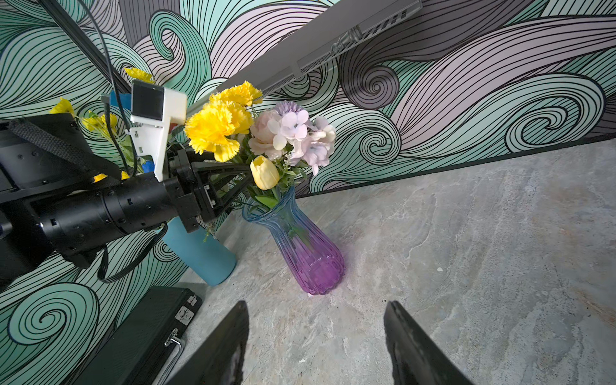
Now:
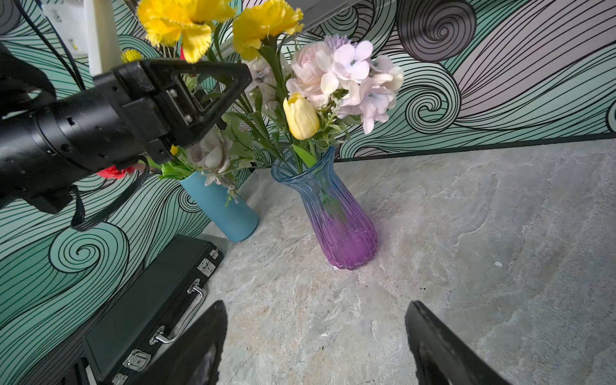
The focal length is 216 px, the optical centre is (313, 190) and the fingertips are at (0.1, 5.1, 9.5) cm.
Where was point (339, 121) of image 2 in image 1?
[293, 168]
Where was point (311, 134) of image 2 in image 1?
[273, 185]
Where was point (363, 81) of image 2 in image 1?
[304, 139]
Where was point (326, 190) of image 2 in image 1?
[292, 224]
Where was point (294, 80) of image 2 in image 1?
[254, 140]
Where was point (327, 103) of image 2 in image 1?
[280, 156]
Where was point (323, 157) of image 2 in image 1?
[285, 195]
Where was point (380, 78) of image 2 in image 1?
[317, 135]
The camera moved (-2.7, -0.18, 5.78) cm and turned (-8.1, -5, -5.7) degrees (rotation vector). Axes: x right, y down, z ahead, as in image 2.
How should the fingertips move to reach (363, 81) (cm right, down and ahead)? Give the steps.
Match in image 1: (304, 139)
Lens distortion: small
Without the rotation = (304, 139) rotated by (8.1, 5, 5.7) degrees = (330, 106)
Disparity in x = 330 − 363 = -33 px
Pixels from centre = 330 − 313 = 17 px
Depth = (focal length × move right − pixels from centre × move ahead) / disparity = (216 × (-2.7) − 17 × 5.78) / (-33) = (-583.2 − 98.26) / (-33) = -681.46 / (-33) = 20.7 cm
Right of the camera ≈ 4.8 cm
Down from the camera ≈ -9.7 cm
From the fingertips = (right, down, depth) − fingertips = (4.8, -9.7, 20.7) − (0.1, 5.1, 9.5) = (4.7, -14.8, 11.2) cm
Between the fingers? no
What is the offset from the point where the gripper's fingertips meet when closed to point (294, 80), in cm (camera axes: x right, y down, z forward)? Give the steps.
Match in image 1: (254, 140)
Lens distortion: small, but non-square pixels can throw off triangulation
Depth by eye ≈ 22.8 cm
Right of the camera ≈ -2.0 cm
Down from the camera ≈ -10.8 cm
From the fingertips = (right, down, depth) − fingertips = (-2.0, -10.8, 22.8) − (0.1, 5.1, 9.5) = (-2.1, -15.9, 13.3) cm
Between the fingers? no
